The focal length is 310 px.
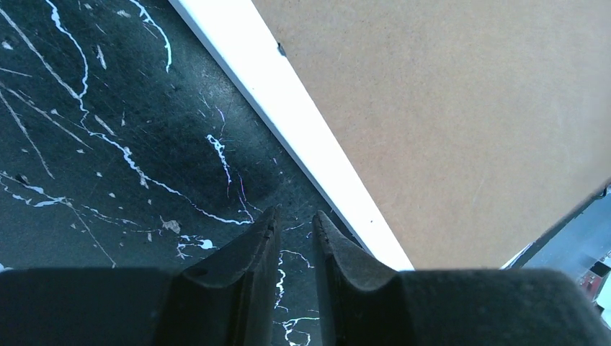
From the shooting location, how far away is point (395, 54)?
158 mm

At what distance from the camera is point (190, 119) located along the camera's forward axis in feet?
0.42

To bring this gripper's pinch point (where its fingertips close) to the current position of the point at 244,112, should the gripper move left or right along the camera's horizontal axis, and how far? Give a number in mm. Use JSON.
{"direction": "left", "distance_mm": 22}

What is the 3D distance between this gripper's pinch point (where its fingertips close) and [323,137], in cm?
4.3

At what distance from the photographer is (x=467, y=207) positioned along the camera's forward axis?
0.877 feet

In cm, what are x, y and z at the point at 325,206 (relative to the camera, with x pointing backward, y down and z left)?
(-19.0, 1.8, -1.5)

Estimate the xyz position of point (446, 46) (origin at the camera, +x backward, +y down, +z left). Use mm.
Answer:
(-173, -72, -82)

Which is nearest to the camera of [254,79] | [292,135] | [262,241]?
[262,241]

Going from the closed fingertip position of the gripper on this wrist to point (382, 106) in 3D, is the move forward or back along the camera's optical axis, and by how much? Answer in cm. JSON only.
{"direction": "forward", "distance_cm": 2.1}

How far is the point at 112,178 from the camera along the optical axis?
0.12 meters

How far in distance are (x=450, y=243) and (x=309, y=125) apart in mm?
203

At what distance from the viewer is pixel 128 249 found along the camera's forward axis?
142 millimetres

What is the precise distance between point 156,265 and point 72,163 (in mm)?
64

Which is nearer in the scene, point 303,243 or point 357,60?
point 357,60

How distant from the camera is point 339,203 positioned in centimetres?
19.0

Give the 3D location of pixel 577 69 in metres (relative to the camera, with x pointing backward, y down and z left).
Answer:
(-0.252, -0.087, -0.227)

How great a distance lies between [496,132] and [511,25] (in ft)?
0.26

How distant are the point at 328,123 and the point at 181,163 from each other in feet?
0.24

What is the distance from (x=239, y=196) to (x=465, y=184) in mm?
189

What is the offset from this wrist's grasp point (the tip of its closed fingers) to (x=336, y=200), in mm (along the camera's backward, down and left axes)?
(-38, -3, -24)

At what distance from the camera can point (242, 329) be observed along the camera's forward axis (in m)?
0.06

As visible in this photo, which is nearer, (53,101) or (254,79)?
(53,101)

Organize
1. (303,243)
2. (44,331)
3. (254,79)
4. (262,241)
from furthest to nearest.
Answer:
(303,243) > (254,79) > (262,241) > (44,331)

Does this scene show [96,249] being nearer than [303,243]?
Yes

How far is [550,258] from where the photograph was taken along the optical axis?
501 millimetres

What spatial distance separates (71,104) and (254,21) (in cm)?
7.2

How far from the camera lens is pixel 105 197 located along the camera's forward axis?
0.413ft
